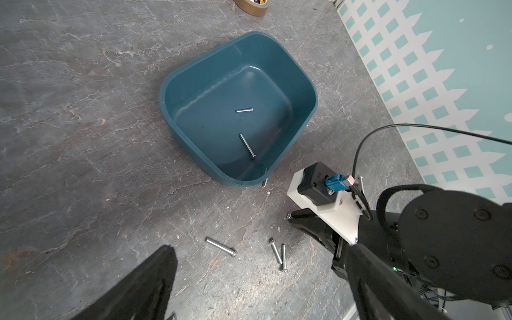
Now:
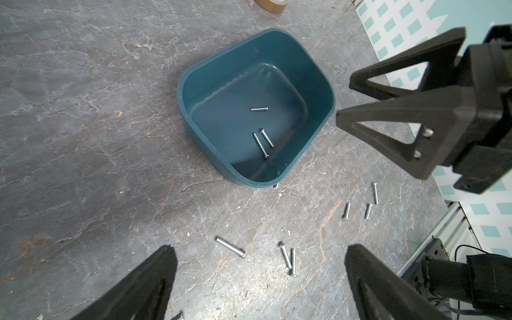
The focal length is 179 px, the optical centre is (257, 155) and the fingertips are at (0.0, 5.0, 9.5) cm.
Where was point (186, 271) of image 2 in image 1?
[177, 274]
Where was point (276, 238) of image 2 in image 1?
[266, 235]
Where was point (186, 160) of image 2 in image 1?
[173, 164]
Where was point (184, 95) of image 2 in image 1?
[167, 100]
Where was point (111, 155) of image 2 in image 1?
[96, 163]
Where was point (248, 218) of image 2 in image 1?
[237, 217]
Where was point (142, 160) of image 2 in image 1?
[128, 166]
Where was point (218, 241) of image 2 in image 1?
[208, 241]
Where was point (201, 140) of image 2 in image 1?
[186, 143]
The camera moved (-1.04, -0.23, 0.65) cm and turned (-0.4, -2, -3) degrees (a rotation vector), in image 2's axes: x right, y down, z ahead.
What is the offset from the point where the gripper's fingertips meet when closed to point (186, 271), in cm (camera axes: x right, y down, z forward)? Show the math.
Match in image 1: (177, 274)
Lens distortion: small
Without the rotation = (177, 274) rotated by (0.4, 2, 3) degrees = (179, 266)
Parallax in x = 179 − 186 = -7 px, too small to triangulate
Estimated depth ≈ 20.1 cm
Right of the camera ≈ -8.1 cm
Down from the camera ≈ 12.3 cm
Offset = (right, down, depth) − fingertips = (-8.1, 12.3, 20.1) − (0.0, 5.0, 9.5) = (-8.1, 7.3, 10.6) cm
If I closed now, would that point be between the fingertips? no
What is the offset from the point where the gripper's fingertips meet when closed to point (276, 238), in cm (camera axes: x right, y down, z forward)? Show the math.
Match in image 1: (266, 235)
Lens distortion: small
Without the rotation = (266, 235) rotated by (0.4, 2, 3) degrees = (268, 234)
Parallax in x = 268 − 276 = -8 px, too small to triangulate
Estimated depth ≈ 25.8 cm
Right of the camera ≈ 2.6 cm
Down from the camera ≈ 11.3 cm
Offset = (right, down, depth) − fingertips = (2.6, 11.3, 25.8) − (0.0, 5.0, 9.5) = (2.6, 6.3, 16.3) cm
If I closed now, would that point be between the fingertips? no
